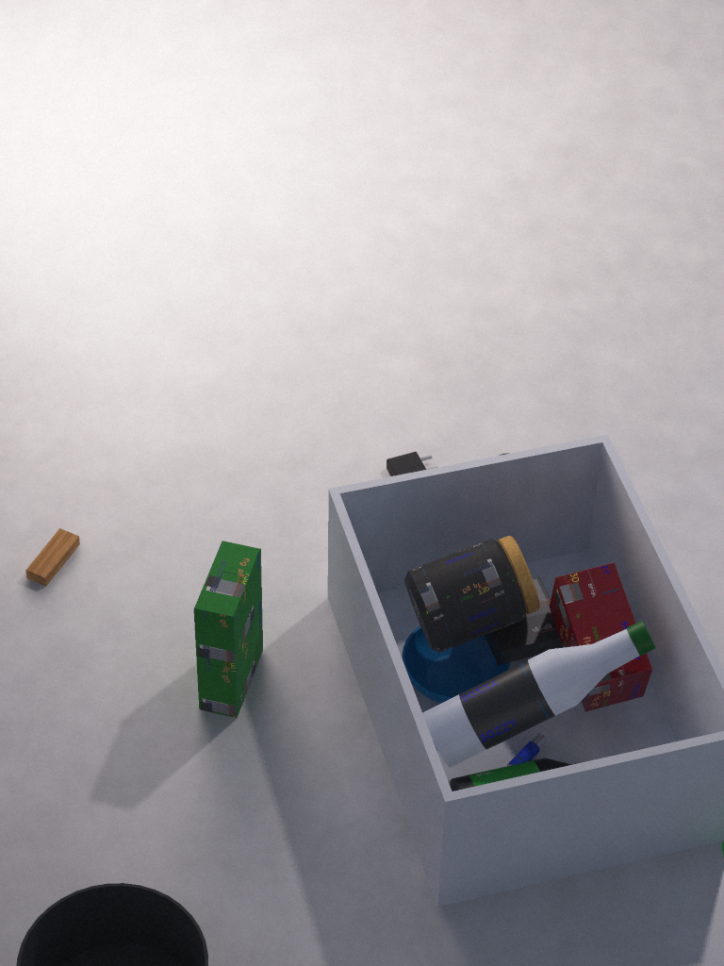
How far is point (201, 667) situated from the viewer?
2360mm

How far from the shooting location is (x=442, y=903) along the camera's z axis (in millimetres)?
2253

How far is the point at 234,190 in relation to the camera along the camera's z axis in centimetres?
297.8

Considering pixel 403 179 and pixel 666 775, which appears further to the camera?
pixel 403 179

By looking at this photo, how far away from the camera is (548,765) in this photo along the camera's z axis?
2.304 metres

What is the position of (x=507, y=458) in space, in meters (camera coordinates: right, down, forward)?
(0.149, -0.026, 2.428)

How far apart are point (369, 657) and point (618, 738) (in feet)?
0.883

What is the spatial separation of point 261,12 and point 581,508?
1.054 m

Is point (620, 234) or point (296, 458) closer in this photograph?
point (296, 458)

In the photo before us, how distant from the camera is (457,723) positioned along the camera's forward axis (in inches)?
89.88

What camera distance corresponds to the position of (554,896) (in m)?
2.265

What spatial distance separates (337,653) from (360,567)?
6.85 inches

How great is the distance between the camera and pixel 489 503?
8.089 ft

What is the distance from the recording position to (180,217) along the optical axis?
2.940 meters

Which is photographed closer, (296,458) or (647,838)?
(647,838)

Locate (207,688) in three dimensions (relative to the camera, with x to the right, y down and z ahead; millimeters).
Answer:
(-155, 206, 2382)

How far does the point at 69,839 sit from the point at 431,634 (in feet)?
1.334
